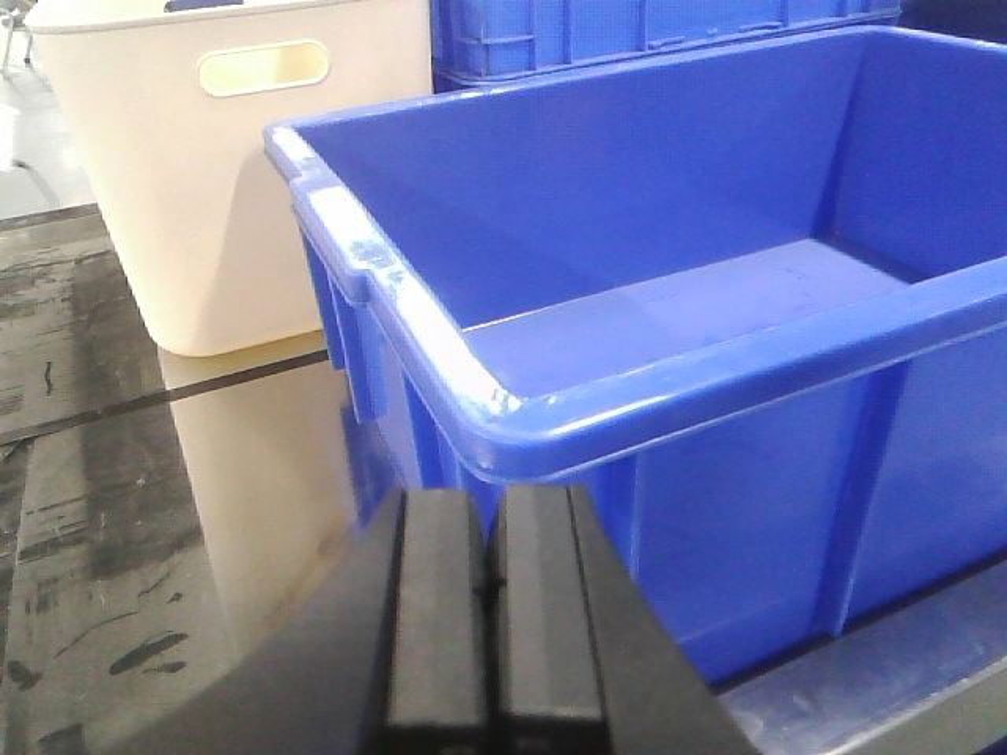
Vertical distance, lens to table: 29 cm
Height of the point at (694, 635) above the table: 4 cm
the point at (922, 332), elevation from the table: 16 cm
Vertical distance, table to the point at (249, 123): 16 cm
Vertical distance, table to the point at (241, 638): 0 cm
